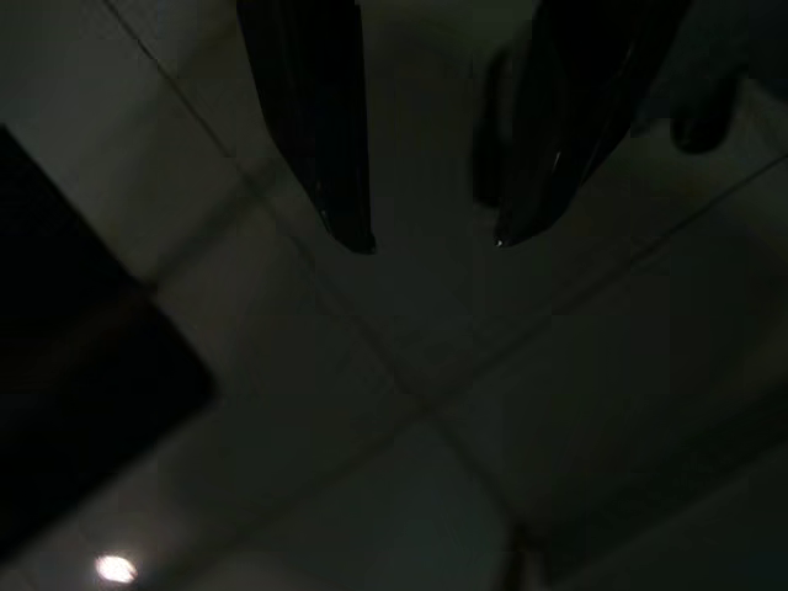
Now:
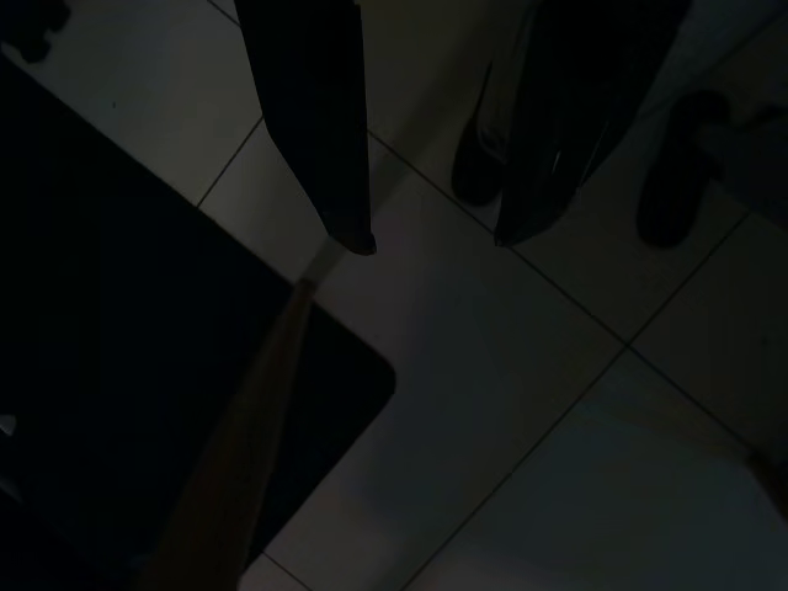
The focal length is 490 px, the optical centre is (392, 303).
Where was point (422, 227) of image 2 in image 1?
[264, 263]
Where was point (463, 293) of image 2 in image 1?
[293, 331]
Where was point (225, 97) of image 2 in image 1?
[97, 102]
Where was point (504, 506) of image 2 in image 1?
[304, 522]
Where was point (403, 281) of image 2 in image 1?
[240, 309]
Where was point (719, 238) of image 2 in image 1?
[525, 328]
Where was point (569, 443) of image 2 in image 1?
[368, 480]
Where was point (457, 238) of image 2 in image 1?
[294, 280]
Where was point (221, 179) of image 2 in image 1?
[83, 179]
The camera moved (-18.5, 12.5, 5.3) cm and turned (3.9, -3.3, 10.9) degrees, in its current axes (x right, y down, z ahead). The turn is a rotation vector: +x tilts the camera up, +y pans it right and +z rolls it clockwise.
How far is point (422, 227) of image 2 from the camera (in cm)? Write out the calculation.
In image 1: (264, 263)
Lens distortion: small
With the camera's turn undone = (264, 263) rotated by (-3.9, 3.3, -10.9) degrees = (292, 318)
Parallax in x = 292 − 422 = -130 px
Pixels from centre = 292 − 392 = -100 px
Depth = (focal length × move right − pixels from centre × move ahead) ÷ parallax = (490 × (-18.5) − (-100) × 5.3) ÷ (-130) = (-9065 − (-530)) ÷ (-130) = -8535 ÷ (-130) = 65.7 cm
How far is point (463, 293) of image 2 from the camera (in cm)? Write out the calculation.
In image 1: (293, 331)
Lens distortion: small
With the camera's turn undone = (293, 331) rotated by (-3.9, 3.3, -10.9) degrees = (331, 380)
Parallax in x = 331 − 463 = -132 px
Pixels from centre = 331 − 392 = -61 px
Depth = (focal length × move right − pixels from centre × move ahead) ÷ parallax = (490 × (-18.5) − (-61) × 5.3) ÷ (-132) = (-9065 − (-323.3)) ÷ (-132) = -8741.7 ÷ (-132) = 66.2 cm
